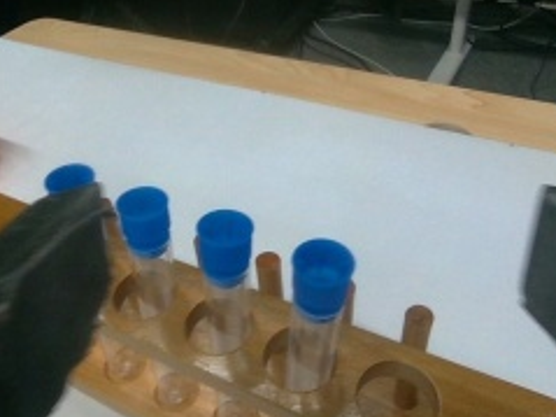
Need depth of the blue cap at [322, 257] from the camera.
5.2 inches
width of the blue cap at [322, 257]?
0.6 inches
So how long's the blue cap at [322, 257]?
0.8 inches
